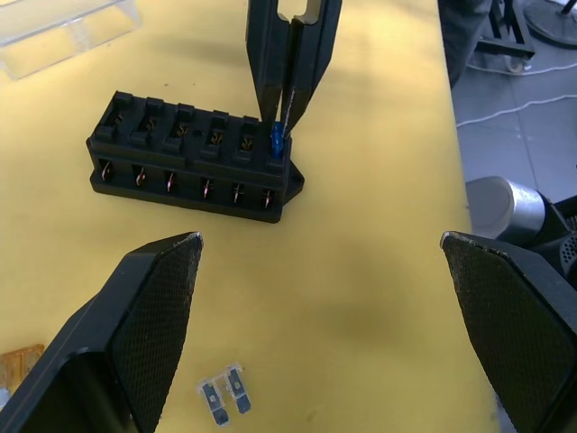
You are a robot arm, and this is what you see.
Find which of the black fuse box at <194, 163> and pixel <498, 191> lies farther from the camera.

Pixel <498, 191>.

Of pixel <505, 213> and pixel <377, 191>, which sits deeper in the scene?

Pixel <505, 213>.

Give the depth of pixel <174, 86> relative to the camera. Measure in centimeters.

21.7cm.

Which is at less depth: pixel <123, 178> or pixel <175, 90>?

Pixel <123, 178>.

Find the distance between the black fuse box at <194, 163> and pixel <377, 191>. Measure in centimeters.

9.8cm.

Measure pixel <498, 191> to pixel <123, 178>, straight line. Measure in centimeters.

38.8cm.

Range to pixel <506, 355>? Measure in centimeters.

7.2cm.

